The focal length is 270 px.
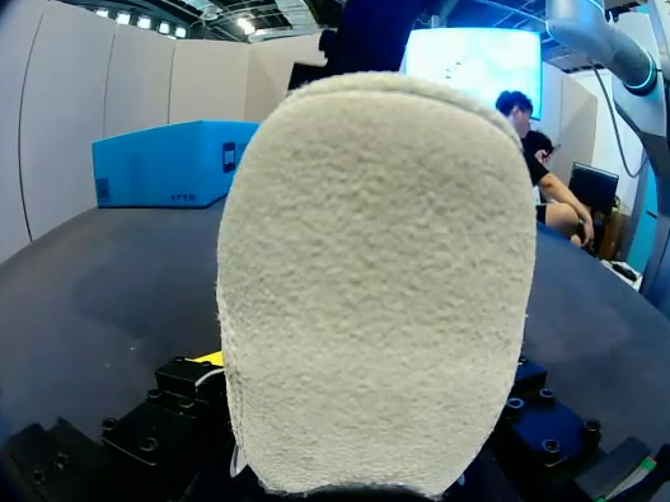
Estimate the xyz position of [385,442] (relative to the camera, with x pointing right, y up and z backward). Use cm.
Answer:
(0.9, -3.7, -4.2)

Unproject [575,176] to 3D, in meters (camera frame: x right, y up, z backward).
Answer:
(2.213, 0.686, -1.672)

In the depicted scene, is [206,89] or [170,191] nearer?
[170,191]

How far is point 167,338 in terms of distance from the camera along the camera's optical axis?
143 mm

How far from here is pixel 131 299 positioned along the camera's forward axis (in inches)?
6.76

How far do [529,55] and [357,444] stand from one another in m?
2.029

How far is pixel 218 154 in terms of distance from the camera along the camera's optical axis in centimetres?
41.2

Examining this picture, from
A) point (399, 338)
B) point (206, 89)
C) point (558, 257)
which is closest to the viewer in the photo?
point (399, 338)

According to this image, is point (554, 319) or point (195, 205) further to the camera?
point (195, 205)

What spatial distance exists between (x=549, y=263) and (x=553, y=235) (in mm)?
165

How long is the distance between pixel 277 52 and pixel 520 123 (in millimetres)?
2226

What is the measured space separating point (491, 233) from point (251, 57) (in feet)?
9.955

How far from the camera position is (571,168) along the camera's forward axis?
1.725 metres

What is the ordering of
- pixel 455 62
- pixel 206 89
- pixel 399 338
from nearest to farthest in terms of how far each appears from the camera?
pixel 399 338 < pixel 455 62 < pixel 206 89

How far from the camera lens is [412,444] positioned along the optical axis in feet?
0.137

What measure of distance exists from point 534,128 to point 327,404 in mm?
2031

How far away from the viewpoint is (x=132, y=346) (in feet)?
0.423

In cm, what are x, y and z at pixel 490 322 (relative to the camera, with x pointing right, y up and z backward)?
(2.7, -1.3, -4.1)

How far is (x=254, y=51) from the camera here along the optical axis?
211.4 cm

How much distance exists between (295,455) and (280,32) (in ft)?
19.475

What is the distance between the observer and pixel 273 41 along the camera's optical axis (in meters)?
2.019

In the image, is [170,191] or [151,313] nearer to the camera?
[151,313]

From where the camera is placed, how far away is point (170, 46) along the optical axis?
1.561m
